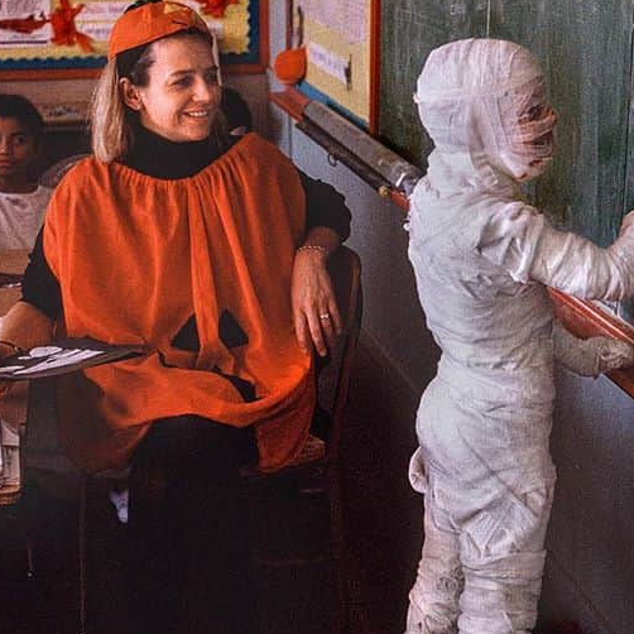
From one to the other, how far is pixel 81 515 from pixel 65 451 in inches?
4.5

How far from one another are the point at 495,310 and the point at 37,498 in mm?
484

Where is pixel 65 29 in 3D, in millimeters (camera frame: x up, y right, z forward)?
(253, -221, 1288)

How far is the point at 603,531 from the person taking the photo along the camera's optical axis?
1.56 metres

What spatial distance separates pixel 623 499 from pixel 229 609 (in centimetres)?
43

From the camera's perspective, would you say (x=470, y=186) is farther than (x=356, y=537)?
No

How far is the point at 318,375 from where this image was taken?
1440 mm

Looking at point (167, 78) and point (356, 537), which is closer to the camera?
point (167, 78)

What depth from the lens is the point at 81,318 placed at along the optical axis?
1.32 m

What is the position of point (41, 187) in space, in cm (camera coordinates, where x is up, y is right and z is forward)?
(12, -25, 135)

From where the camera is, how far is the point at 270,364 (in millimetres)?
1378

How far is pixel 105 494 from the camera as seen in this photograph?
142 centimetres

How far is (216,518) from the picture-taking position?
1426 millimetres

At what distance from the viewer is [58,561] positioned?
1.54 meters

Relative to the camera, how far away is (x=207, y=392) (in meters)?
1.34

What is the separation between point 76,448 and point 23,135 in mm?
304

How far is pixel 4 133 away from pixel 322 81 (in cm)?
44

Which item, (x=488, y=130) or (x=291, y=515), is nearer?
(x=488, y=130)

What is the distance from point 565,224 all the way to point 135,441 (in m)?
0.50

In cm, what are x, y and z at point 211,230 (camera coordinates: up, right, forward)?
(8, -10, 133)

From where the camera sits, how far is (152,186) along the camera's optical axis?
131cm
